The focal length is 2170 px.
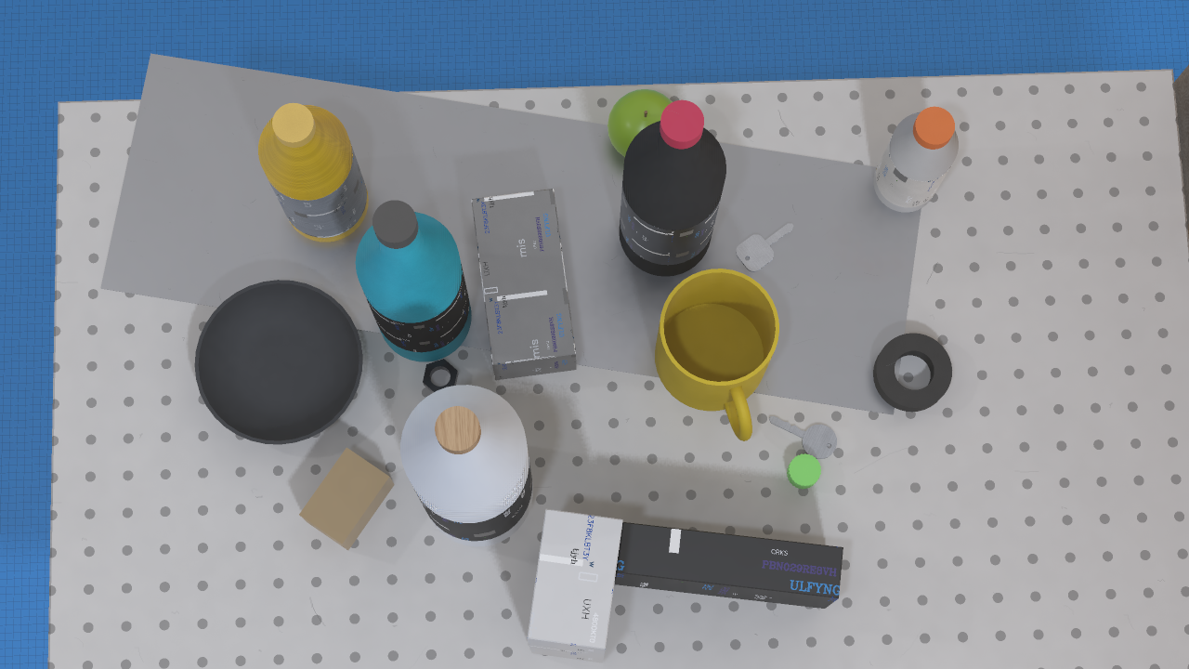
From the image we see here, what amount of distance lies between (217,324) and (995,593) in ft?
2.153

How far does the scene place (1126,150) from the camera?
180.4 cm

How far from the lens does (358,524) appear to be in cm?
169.8

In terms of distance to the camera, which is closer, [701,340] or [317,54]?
[701,340]

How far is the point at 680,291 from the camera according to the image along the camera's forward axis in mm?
1675

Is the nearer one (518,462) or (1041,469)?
(518,462)

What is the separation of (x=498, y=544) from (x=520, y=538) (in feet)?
0.060

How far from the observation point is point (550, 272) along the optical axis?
1.710 meters

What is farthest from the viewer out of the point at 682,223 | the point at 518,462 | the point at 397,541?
the point at 397,541

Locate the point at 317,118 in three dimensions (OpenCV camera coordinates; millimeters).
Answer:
(-206, -161, 1616)

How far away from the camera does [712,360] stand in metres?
1.760

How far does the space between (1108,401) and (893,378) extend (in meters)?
0.179

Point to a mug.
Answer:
[717,343]

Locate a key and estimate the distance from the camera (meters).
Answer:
(812, 438), 1.749 meters

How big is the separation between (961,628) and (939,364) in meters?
0.210

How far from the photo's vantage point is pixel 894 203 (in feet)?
5.824

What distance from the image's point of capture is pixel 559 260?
1712 millimetres

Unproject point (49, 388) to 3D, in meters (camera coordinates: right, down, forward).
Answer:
(-0.643, 0.064, 2.564)

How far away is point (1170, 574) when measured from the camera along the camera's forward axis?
1732mm
